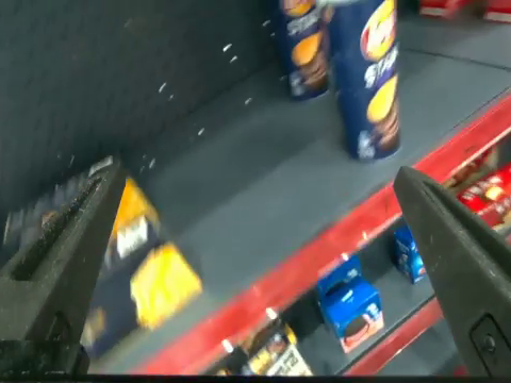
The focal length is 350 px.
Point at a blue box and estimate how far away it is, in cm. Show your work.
Pixel: (408, 261)
Opposite edges: (396, 230), (416, 281)
Span in pixels = sqrt((416 - 396)^2 + (281 - 230)^2) = 55 px
Actual span ≈ 11.4 cm
Depth = focal length * actual span / span in pixels = 350 * 11.4 / 55 = 72.5 cm
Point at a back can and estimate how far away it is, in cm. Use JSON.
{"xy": [361, 20], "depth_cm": 30.3}
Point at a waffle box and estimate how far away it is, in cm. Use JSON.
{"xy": [148, 280], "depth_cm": 33.6}
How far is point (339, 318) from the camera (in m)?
0.590
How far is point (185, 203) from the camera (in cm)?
49.0
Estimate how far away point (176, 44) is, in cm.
49.8
